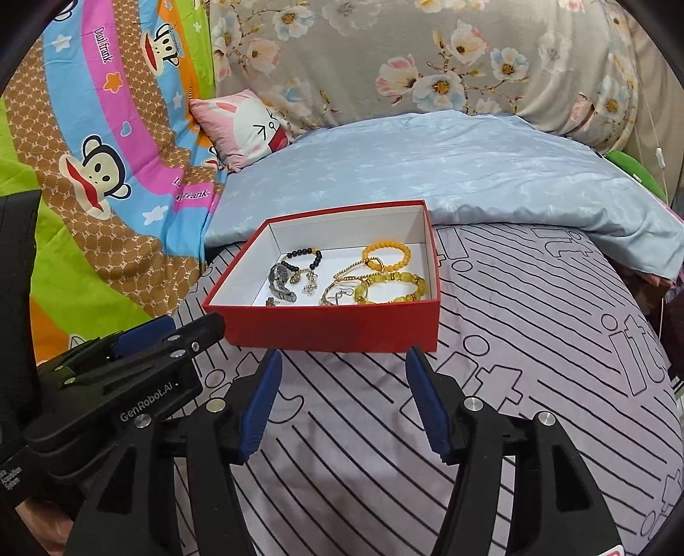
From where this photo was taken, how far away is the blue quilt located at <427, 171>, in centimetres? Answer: 46.8 centimetres
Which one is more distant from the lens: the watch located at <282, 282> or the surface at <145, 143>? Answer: the surface at <145, 143>
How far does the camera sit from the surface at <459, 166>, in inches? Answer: 18.6 inches
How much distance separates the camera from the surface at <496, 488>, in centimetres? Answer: 4.1 centimetres
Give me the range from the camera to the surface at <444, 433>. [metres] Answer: 0.068 metres
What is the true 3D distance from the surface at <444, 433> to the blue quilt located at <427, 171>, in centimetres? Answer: 50.3 centimetres
